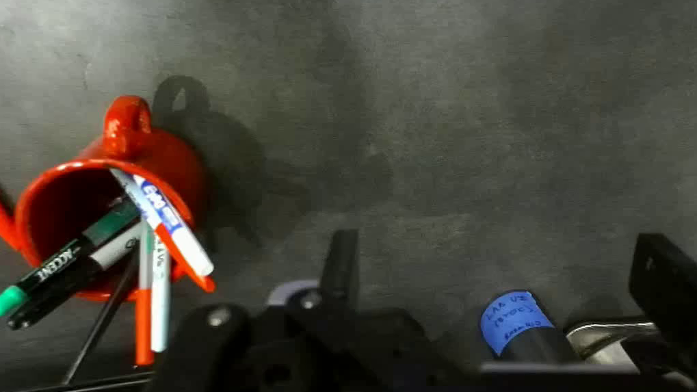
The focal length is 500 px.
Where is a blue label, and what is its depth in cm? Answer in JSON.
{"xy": [511, 315], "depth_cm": 42.6}
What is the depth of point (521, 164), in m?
0.40
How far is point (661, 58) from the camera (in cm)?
38.2
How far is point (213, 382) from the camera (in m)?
0.09
